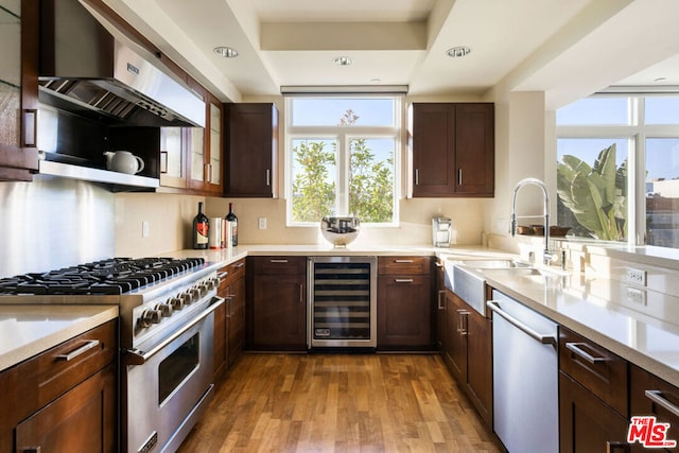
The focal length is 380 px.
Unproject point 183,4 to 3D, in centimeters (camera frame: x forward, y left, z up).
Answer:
(212, 87, 123)

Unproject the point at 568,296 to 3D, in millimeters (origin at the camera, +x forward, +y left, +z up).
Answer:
(1596, -956, -293)

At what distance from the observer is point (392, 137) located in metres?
3.94

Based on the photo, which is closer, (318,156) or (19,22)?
(19,22)

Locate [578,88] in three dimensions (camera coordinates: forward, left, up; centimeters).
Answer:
(305, -191, 110)

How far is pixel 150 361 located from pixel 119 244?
1114 mm

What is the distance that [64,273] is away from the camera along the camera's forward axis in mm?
1742

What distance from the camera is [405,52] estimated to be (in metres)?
2.93

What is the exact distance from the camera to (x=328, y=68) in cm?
325

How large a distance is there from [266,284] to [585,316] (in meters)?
2.43

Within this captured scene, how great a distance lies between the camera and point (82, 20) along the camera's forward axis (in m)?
1.44

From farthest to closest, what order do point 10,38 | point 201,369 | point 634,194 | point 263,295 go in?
point 634,194 > point 263,295 > point 201,369 > point 10,38

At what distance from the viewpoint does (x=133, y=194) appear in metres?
2.54

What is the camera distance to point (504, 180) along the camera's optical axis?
3303 mm

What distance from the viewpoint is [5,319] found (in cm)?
119

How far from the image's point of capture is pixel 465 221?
3.87 m

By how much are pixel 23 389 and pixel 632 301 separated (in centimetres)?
204

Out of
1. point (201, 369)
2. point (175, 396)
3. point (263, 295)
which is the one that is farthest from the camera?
point (263, 295)

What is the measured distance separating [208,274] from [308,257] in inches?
43.2

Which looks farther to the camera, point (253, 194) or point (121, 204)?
point (253, 194)

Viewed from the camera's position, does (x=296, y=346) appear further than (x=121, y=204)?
Yes

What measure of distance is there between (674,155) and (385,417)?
13.5 feet

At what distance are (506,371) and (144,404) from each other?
1611 mm
